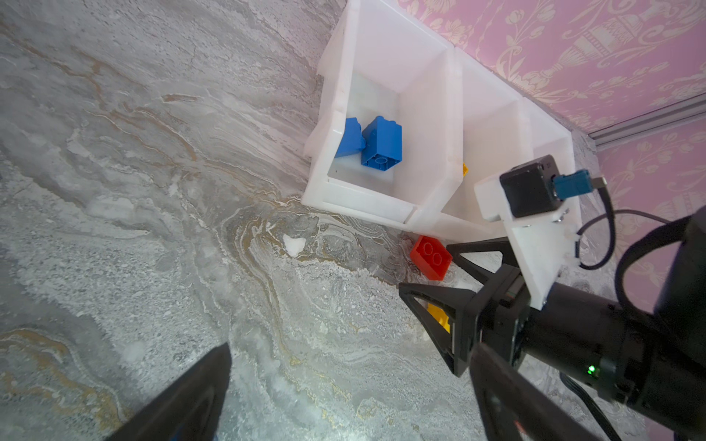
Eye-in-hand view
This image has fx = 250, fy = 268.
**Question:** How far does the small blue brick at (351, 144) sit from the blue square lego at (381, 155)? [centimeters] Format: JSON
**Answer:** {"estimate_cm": 3.1}

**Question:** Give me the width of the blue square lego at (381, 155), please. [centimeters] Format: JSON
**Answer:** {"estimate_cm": 3.7}

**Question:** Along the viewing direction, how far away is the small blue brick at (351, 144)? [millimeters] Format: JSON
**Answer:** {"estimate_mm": 251}

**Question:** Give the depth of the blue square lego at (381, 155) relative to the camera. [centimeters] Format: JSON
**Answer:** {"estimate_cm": 25.0}

